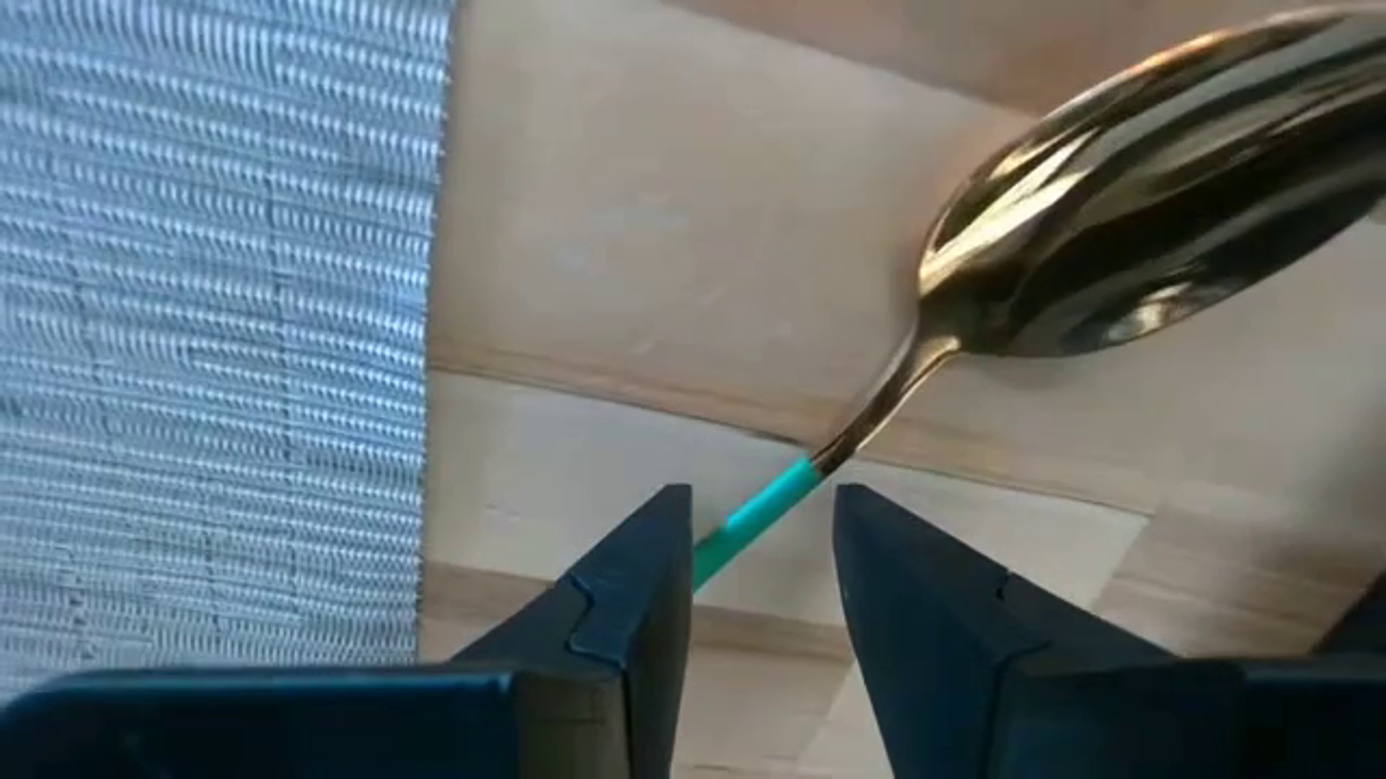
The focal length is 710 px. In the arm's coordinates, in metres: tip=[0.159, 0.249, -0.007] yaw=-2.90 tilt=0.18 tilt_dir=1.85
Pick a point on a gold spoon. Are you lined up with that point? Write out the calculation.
Gold spoon: pixel (1127, 195)
Spot straight below the gripper: (771, 510)
Offset right in the image: about 0.040 m
Offset up in the image: about 0.049 m
Image right, in the arm's axes = (cos(yaw), sin(yaw)) = (cos(-2.90), sin(-2.90)) = (-0.971, -0.239)
Image up, in the arm's axes = (-sin(yaw), cos(yaw)) = (0.239, -0.971)
Move = offset right * image right + offset up * image up = 0.040 * (-0.971, -0.239) + 0.049 * (0.239, -0.971) = (-0.027, -0.057) m
Goal = tip + move = (0.159, 0.249) + (-0.027, -0.057) = (0.132, 0.192) m
Distance to move = sqrt((-0.027)^2 + (-0.057)^2) = 0.063 m
Lined up (within 0.02 m)? 0.063 >= 0.02, so no
